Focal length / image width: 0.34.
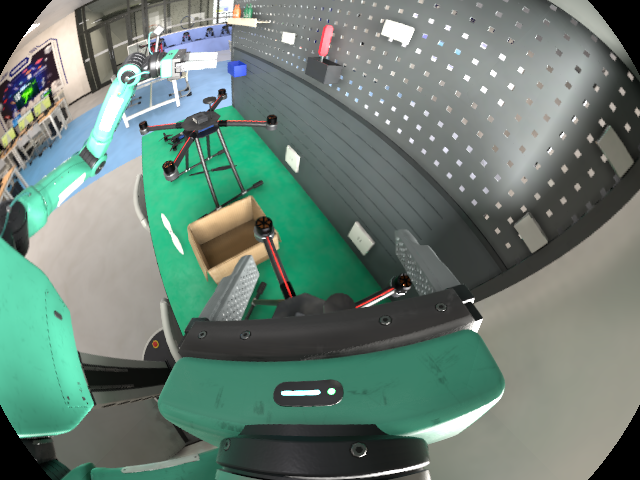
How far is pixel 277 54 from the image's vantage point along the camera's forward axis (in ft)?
2.12

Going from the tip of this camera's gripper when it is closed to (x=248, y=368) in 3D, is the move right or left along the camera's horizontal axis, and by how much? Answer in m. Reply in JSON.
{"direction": "left", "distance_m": 0.025}

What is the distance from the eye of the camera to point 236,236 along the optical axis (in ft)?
2.61

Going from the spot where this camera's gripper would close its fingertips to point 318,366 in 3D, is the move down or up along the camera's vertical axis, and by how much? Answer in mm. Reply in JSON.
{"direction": "down", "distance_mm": 26}

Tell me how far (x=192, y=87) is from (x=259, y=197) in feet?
13.97

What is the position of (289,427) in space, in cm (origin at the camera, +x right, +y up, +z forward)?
(-0.7, -4.2, 3.6)

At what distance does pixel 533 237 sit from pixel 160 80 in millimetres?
5993

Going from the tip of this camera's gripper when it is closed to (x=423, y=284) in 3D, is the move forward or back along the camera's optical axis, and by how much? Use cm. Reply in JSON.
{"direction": "back", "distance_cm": 5.7}

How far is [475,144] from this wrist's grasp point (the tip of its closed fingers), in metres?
0.39

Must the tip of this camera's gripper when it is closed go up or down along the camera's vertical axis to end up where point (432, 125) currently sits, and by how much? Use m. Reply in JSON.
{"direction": "up", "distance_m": 0.254}

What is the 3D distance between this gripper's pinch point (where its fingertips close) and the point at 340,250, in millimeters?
697

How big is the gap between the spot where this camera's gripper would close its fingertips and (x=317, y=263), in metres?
0.65

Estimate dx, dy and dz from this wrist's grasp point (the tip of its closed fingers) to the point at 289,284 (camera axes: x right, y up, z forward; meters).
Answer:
(-0.062, -0.075, 0.247)

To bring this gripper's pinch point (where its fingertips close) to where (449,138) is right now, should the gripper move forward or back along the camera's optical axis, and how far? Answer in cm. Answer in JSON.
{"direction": "forward", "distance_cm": 19.3}

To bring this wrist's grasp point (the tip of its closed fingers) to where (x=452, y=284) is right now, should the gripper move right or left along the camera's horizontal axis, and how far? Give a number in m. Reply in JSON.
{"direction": "right", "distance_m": 0.061}

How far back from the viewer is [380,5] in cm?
27.2

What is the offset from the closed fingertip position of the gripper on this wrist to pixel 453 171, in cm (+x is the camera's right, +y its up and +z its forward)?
(28.1, 15.7, 22.1)

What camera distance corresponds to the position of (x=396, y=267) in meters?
0.68

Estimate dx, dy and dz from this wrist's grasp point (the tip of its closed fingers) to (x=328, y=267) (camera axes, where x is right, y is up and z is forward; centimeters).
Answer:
(2.9, -9.2, 64.5)

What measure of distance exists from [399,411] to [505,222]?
0.46 m
